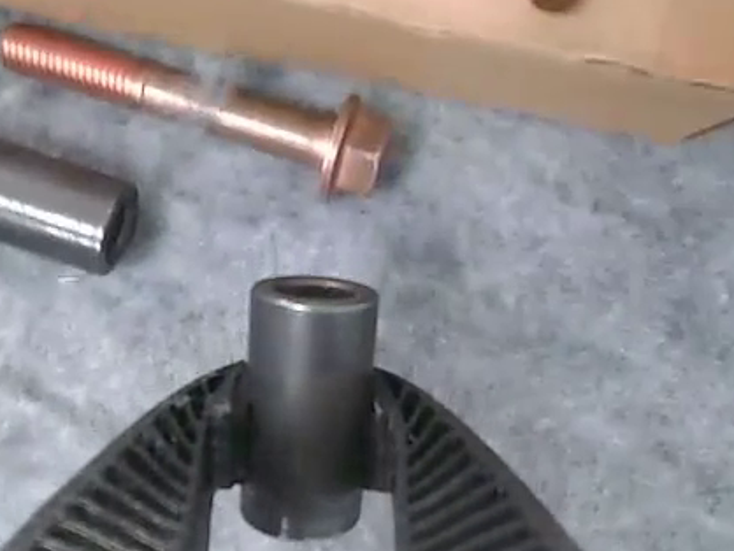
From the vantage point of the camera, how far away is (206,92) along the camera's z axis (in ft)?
0.48

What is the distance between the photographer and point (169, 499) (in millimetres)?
97

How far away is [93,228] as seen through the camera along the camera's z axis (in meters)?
0.14

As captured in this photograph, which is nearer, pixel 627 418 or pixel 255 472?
pixel 255 472

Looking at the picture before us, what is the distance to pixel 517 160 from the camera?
158 mm

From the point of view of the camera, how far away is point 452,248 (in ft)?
0.51

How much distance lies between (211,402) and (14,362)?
2.14 inches

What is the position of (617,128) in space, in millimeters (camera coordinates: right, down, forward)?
(49, -29, 157)

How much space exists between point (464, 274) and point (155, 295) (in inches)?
2.35

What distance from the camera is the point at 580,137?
0.16 meters

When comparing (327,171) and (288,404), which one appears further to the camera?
(327,171)

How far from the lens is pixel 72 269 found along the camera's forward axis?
0.15 meters

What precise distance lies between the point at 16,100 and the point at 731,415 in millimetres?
151

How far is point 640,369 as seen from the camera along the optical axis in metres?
0.16

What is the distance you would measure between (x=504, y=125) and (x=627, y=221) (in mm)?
31

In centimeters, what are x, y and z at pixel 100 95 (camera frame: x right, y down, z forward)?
(-5.0, -3.4, 14.8)

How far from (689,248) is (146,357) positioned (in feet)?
0.35

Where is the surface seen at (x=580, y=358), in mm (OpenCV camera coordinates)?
(41, 16, 155)

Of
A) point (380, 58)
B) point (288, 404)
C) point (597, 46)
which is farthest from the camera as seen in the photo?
point (597, 46)

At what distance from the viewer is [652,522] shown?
6.02 inches

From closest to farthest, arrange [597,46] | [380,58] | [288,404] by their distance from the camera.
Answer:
[288,404]
[380,58]
[597,46]

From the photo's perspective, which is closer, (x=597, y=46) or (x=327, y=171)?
(x=327, y=171)

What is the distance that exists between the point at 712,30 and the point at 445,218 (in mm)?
60
